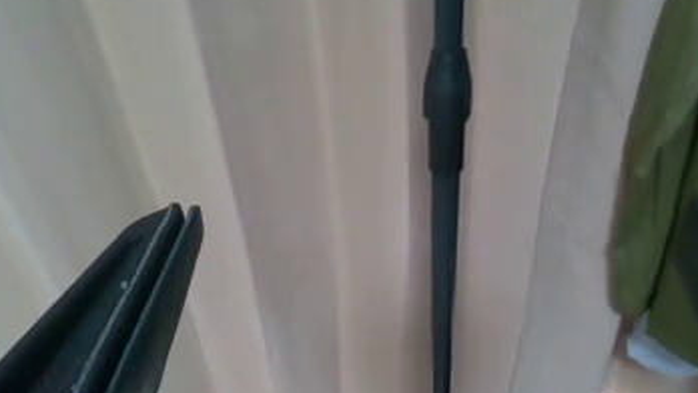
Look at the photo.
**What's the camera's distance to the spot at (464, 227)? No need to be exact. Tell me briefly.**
The spot at (464, 227) appears at a camera distance of 76 centimetres.

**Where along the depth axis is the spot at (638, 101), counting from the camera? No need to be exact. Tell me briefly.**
Looking through the camera, the spot at (638, 101) is about 67 centimetres away.

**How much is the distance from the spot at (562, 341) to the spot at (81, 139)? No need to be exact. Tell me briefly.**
The spot at (562, 341) and the spot at (81, 139) are 67 centimetres apart.

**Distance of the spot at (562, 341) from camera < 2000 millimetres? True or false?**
True

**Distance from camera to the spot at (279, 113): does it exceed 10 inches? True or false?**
True

